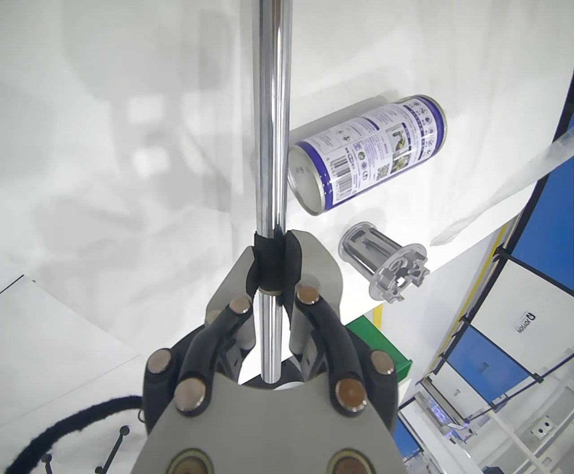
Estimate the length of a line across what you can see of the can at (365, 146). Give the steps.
Actual size ≈ 4.4 cm
Edge pixels: (352, 118), (382, 183)
Apparent size = √((382 − 352)² + (183 − 118)²) = 72 px
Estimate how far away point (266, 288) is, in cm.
12.5
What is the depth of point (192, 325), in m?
0.195
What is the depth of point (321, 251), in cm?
10.6
